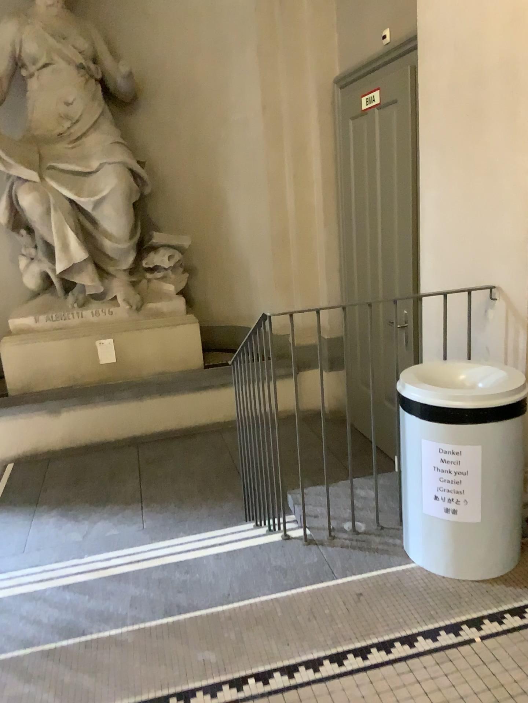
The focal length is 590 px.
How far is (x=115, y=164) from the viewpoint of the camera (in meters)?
4.62

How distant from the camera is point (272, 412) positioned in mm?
2416

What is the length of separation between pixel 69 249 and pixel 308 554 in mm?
3327

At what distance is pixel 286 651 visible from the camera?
189 centimetres

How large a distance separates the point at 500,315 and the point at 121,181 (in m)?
3.31

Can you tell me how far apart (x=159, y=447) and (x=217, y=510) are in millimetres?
1239

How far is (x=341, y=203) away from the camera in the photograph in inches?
177

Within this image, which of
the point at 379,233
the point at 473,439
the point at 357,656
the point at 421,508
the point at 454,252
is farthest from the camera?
the point at 379,233

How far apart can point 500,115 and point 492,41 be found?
0.28 metres

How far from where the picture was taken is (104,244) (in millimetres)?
4727

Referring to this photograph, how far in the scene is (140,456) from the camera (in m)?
4.66

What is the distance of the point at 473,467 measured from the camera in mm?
2049

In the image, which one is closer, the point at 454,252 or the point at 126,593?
the point at 126,593

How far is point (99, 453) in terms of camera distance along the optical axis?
188 inches

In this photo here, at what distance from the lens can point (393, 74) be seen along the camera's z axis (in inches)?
137

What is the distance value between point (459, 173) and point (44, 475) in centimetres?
362

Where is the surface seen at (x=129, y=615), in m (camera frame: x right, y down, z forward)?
(-0.49, 0.96, 2.11)

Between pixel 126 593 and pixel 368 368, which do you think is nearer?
pixel 126 593

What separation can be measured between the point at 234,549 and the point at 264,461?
386mm

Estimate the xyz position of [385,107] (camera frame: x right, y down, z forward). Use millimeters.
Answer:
(747, -1511, 3652)

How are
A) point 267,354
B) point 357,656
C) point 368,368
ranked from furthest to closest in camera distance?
1. point 368,368
2. point 267,354
3. point 357,656

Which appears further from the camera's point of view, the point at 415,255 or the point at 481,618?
the point at 415,255

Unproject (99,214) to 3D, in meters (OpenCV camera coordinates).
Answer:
(-1.29, -1.06, 4.57)
